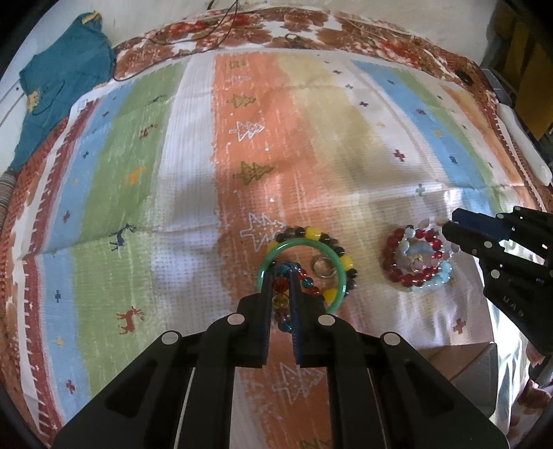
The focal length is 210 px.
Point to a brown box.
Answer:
(460, 373)

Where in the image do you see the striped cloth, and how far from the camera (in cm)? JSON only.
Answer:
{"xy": [180, 180], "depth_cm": 20.3}

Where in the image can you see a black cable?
(207, 35)

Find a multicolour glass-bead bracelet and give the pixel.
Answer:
[282,301]

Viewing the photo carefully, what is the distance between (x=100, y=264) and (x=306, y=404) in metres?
0.233

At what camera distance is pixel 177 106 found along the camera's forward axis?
25.1 centimetres

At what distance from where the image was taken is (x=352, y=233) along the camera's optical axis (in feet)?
0.642

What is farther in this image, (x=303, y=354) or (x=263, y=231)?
(x=263, y=231)

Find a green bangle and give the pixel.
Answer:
(340,273)

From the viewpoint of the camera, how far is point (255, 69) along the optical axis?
0.997ft

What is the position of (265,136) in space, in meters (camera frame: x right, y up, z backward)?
(-0.018, 0.108, -0.235)

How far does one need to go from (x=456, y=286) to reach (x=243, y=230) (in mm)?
245

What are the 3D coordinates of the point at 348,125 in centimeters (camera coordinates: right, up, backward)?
(9.3, 14.0, -25.4)

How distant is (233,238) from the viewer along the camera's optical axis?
18.6 cm

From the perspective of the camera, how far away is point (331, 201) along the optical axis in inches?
8.11

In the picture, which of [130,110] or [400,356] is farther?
[130,110]

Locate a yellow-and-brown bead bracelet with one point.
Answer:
[306, 232]

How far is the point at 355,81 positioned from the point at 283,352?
0.437 meters

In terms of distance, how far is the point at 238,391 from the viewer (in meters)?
0.128

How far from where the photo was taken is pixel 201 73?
0.292 m

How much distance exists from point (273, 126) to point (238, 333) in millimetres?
239

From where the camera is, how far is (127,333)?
0.452 feet

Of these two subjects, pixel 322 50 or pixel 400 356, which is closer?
pixel 400 356
